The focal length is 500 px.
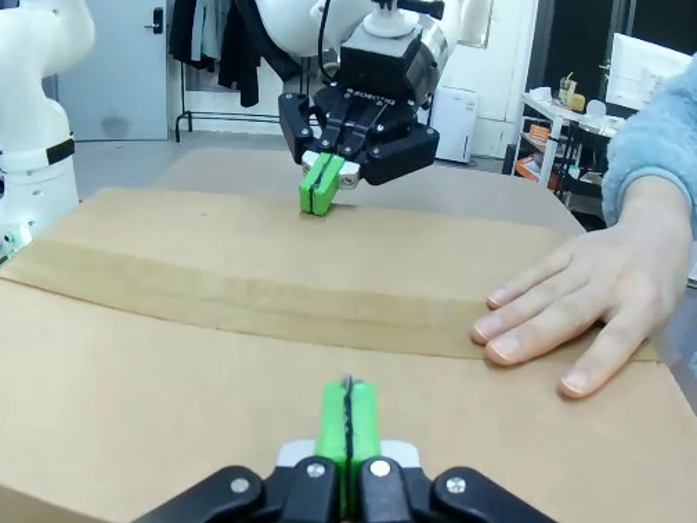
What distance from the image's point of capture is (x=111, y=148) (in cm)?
353.7

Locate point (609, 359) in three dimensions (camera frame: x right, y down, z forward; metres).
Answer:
(0.112, 0.041, 0.189)

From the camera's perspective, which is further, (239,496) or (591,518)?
(591,518)

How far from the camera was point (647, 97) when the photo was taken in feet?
7.729

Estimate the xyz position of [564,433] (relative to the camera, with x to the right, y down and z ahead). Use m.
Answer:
(0.078, 0.060, 0.157)

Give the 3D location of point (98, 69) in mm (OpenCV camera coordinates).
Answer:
(-1968, -1548, 3376)

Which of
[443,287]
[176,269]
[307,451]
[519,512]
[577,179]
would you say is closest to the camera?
[519,512]

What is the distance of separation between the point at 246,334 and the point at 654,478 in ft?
0.539

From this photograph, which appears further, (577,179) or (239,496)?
(577,179)

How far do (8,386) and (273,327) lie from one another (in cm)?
10.8

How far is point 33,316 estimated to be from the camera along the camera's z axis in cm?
18.1

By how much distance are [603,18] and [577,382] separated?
4.484 m

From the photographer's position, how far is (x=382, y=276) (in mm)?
261

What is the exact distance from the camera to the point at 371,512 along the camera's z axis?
9.1cm

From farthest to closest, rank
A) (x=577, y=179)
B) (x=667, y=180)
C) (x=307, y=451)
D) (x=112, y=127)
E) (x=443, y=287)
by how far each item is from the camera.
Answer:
(x=112, y=127)
(x=577, y=179)
(x=667, y=180)
(x=443, y=287)
(x=307, y=451)

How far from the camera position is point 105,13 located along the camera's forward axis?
10.371ft

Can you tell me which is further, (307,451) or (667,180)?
(667,180)

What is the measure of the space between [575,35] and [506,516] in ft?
14.561

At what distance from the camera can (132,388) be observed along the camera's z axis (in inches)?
6.15

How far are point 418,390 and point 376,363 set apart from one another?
20 millimetres

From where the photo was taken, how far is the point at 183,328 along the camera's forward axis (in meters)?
0.190

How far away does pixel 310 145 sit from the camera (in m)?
0.333

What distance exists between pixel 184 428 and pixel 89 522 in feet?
0.144
